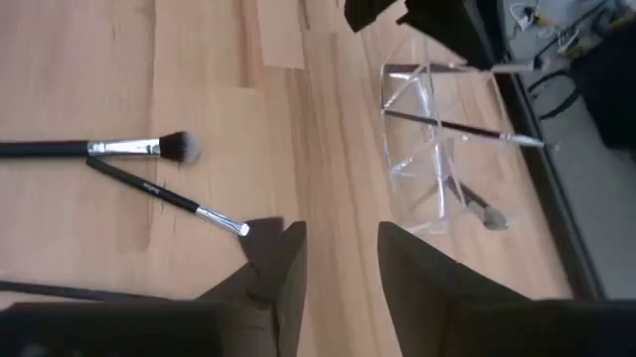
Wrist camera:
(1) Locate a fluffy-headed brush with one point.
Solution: (x=100, y=148)
